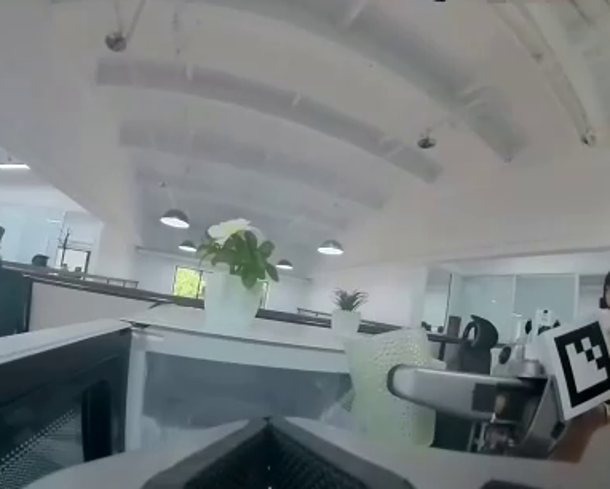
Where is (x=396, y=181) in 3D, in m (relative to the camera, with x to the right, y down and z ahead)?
(1.610, -1.126, 4.252)

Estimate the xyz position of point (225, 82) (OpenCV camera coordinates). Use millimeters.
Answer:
(-925, -2135, 2811)

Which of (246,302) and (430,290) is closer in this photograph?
(246,302)

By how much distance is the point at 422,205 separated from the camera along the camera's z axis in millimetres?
4386

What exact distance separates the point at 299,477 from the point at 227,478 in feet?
0.091

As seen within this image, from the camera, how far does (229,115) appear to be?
3297 millimetres

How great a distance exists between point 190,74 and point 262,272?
3.503 meters

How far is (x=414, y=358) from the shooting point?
0.171 metres

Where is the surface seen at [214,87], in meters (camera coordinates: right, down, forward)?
(-1.093, -2.129, 2.860)

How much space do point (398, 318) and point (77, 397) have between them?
5073mm

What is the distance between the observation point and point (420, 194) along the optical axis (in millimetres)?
4361

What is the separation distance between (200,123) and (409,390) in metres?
4.132

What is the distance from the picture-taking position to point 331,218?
17.503 ft

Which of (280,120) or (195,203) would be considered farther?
(195,203)

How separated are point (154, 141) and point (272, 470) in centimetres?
469.6

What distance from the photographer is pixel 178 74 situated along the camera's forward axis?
2.609 meters

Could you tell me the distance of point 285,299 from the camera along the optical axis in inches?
228.86

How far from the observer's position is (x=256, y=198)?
16.026ft

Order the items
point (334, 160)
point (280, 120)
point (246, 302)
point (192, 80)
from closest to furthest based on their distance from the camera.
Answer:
point (246, 302) < point (192, 80) < point (280, 120) < point (334, 160)

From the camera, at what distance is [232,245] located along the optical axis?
0.300 metres

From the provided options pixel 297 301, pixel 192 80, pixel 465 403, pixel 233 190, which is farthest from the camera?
pixel 297 301

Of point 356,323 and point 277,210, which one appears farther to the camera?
point 277,210

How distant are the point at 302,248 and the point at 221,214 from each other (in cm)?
214.4
